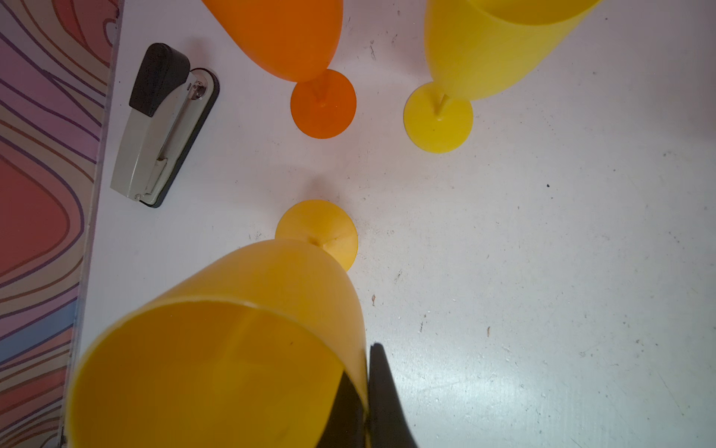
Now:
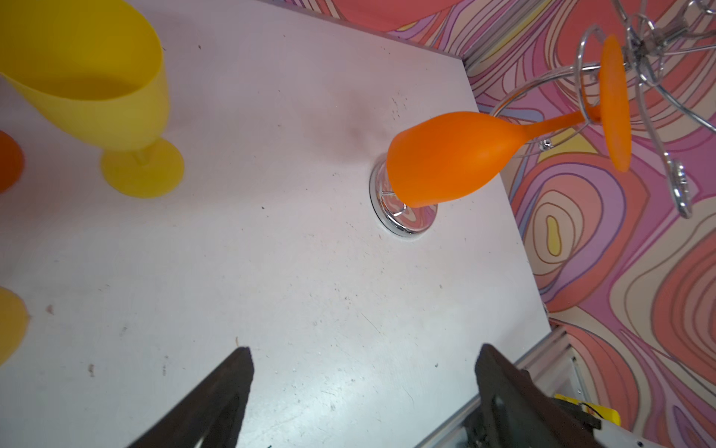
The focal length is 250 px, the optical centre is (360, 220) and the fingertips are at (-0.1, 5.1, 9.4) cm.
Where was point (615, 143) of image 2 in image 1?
out of view
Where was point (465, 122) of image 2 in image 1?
out of view
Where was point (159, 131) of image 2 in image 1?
[505, 85]
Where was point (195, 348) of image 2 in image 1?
[450, 319]
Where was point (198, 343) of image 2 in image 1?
[452, 316]
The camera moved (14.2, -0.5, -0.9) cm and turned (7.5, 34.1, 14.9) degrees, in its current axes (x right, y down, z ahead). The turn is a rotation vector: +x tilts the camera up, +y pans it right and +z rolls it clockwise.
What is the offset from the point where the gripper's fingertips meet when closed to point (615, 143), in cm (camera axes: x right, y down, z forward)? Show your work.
In image 1: out of view, so can't triangulate
Estimated depth ≈ 14.1 cm
Right of the camera ≈ 14.4 cm
Down from the camera ≈ -4.1 cm
Offset = (right, down, depth) - fingertips = (14.4, -4.1, 14.1) - (-0.1, 5.1, 9.4) = (14.5, -9.2, 4.7) cm
Would closing now pinch that exact spot? no
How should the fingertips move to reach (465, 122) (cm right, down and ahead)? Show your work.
In image 1: out of view, so can't triangulate
Estimated depth ≈ 21.2 cm
Right of the camera ≈ 8.9 cm
Down from the camera ≈ -7.8 cm
Offset = (right, down, depth) - fingertips = (8.9, -7.8, 21.2) - (-0.1, 5.1, 9.4) = (9.0, -12.9, 11.8) cm
Would closing now pinch that exact spot? no
